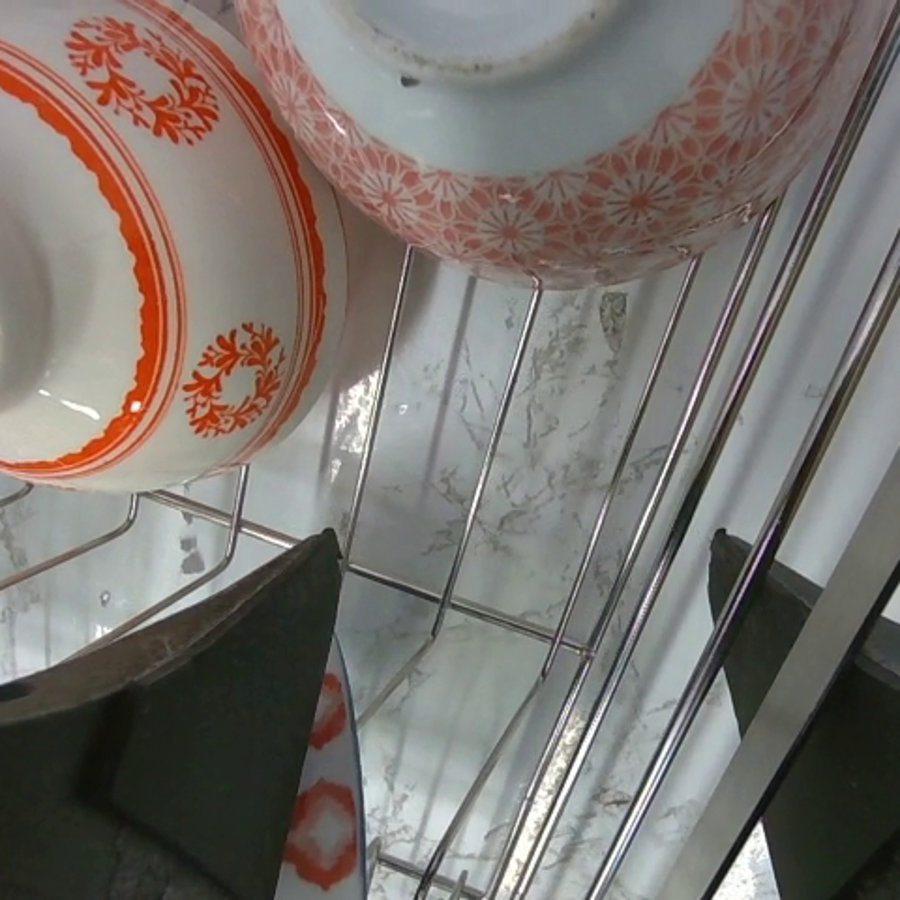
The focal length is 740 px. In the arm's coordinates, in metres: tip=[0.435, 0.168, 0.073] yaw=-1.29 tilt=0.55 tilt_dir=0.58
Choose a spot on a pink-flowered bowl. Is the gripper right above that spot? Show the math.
Pink-flowered bowl: at (554, 113)
Going straight down, the gripper lands at: (560, 457)
Offset right in the picture ≈ 0.010 m
Offset up in the picture ≈ 0.079 m
Picture right, in the arm's axes = (cos(yaw), sin(yaw)) = (cos(-1.29), sin(-1.29)) = (0.277, -0.961)
Picture up, in the arm's axes = (-sin(yaw), cos(yaw)) = (0.961, 0.277)
Move = offset right × picture right + offset up × picture up = 0.010 × (0.277, -0.961) + 0.079 × (0.961, 0.277) = (0.079, 0.012) m
New position = tip + move = (0.435, 0.168) + (0.079, 0.012) = (0.514, 0.180) m
Distance to move = √(0.079² + 0.012²) = 0.080 m
Lined up (within 0.02 m)? 0.080 ≥ 0.02, so no
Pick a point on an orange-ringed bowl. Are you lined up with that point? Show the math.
Orange-ringed bowl: at (104, 244)
Going straight down, the gripper lands at: (560, 457)
Offset right in the picture ≈ -0.067 m
Offset up in the picture ≈ 0.061 m
Picture right, in the arm's axes = (cos(yaw), sin(yaw)) = (cos(-1.29), sin(-1.29)) = (0.277, -0.961)
Picture up, in the arm's axes = (-sin(yaw), cos(yaw)) = (0.961, 0.277)
Move = offset right × picture right + offset up × picture up = -0.067 × (0.277, -0.961) + 0.061 × (0.961, 0.277) = (0.040, 0.081) m
New position = tip + move = (0.435, 0.168) + (0.040, 0.081) = (0.475, 0.249) m
Distance to move = √(0.040² + 0.081²) = 0.090 m
Lined up (within 0.02 m)? 0.090 ≥ 0.02, so no
